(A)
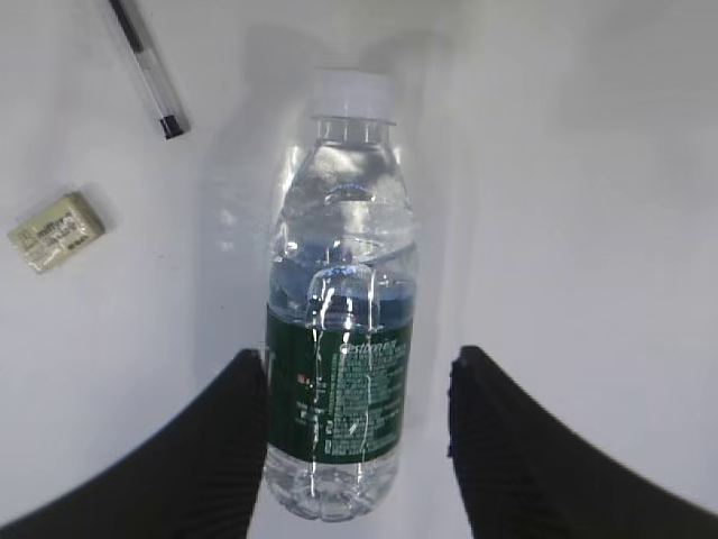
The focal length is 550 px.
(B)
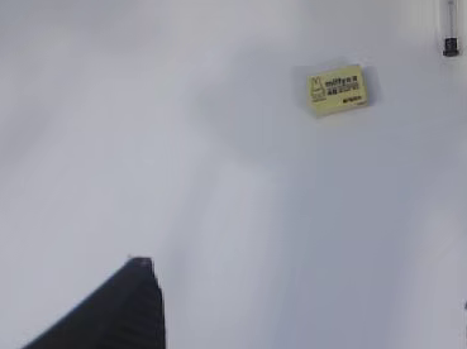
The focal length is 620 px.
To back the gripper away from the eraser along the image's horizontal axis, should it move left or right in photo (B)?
left
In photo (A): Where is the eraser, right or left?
left
